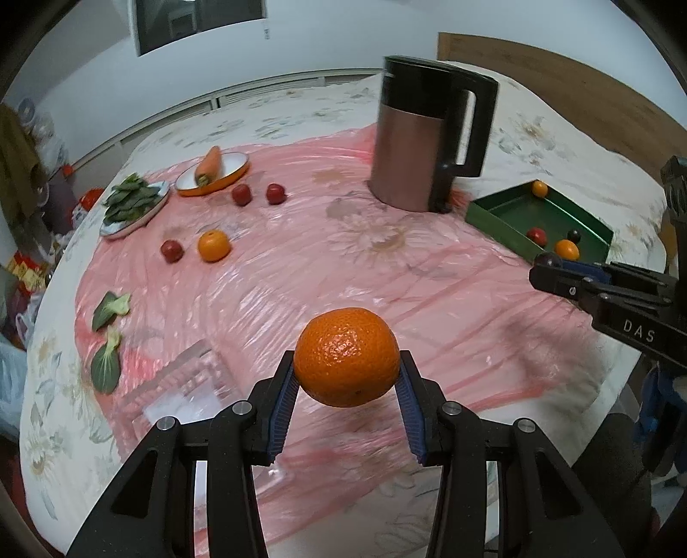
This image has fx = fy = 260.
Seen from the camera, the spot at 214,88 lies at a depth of 51 inches.
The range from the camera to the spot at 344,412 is 7 inches.
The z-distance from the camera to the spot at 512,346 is 8 inches.
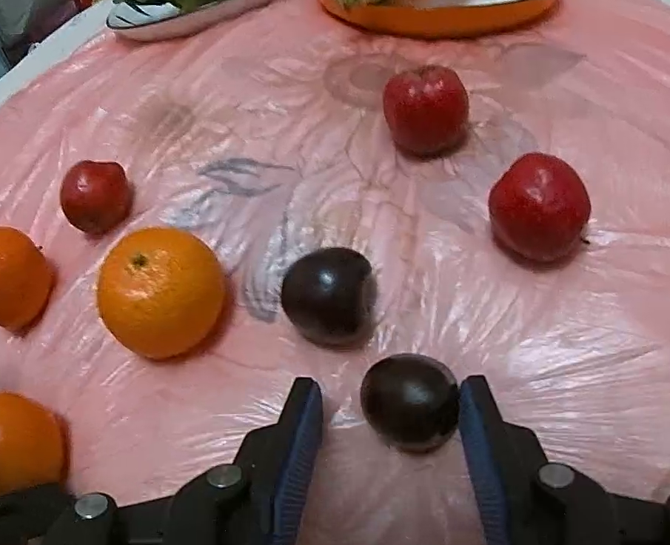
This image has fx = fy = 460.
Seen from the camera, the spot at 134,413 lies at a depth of 5 inches.
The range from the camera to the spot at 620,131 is 6 inches.
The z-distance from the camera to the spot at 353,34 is 9 inches.
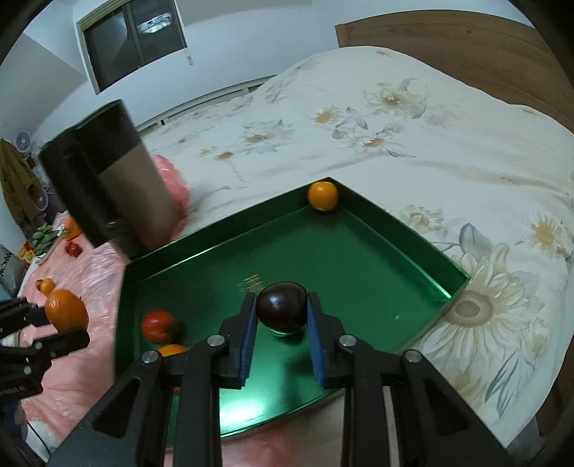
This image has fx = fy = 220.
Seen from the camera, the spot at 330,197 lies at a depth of 10 inches.
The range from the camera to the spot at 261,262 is 9 inches.
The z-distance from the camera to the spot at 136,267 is 9 inches.
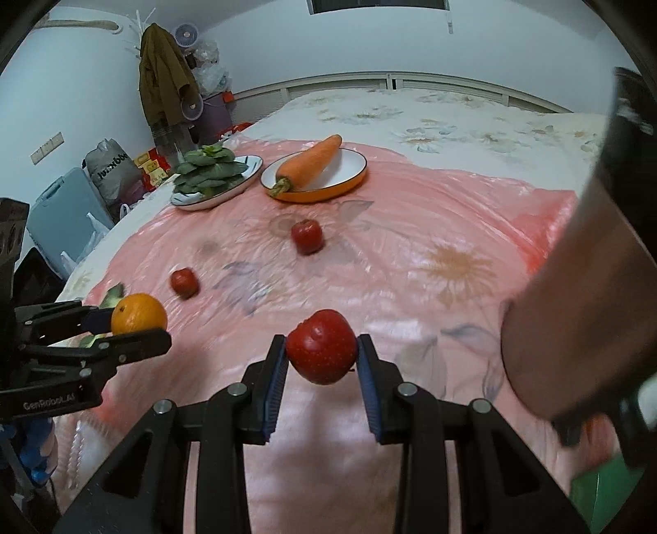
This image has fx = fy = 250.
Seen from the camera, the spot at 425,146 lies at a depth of 17 inches.
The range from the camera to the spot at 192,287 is 10 inches.
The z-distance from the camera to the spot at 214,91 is 59 inches.
